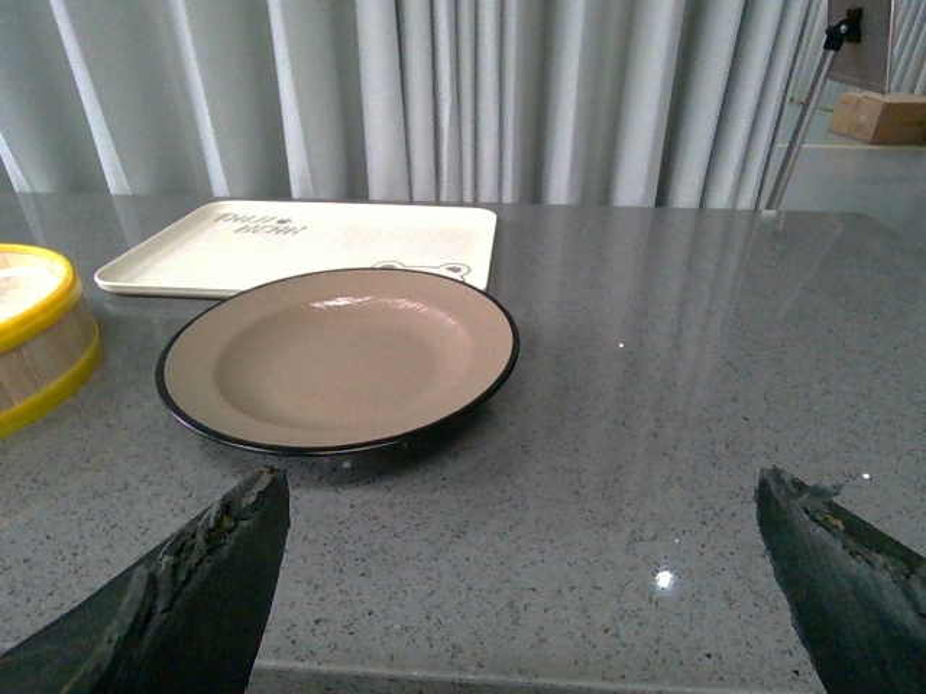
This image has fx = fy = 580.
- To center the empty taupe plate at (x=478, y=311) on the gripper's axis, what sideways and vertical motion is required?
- 1 mm to the right, then 112 mm down
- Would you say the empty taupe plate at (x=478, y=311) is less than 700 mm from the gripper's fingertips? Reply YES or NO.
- YES
